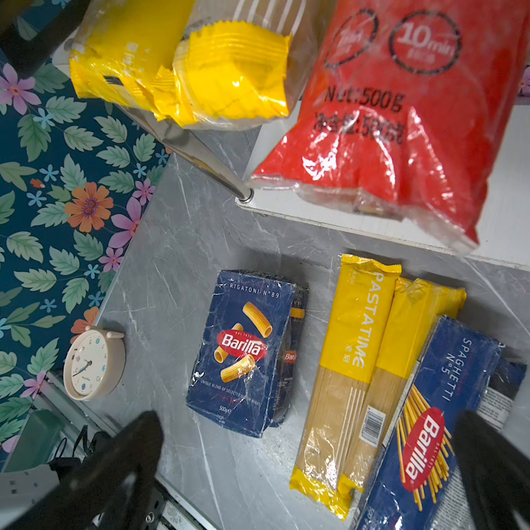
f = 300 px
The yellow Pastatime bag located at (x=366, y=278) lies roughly 35.7 cm from the fingertips.
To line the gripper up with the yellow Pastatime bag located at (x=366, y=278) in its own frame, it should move 9.5 cm right and 13.8 cm down.
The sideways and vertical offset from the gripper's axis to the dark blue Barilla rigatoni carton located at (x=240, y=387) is 9.2 cm left and 26.8 cm down.
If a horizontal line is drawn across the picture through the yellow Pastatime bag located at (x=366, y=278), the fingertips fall below it.
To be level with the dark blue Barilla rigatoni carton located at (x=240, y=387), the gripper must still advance 24.5 cm.
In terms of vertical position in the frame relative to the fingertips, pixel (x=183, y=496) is further down.
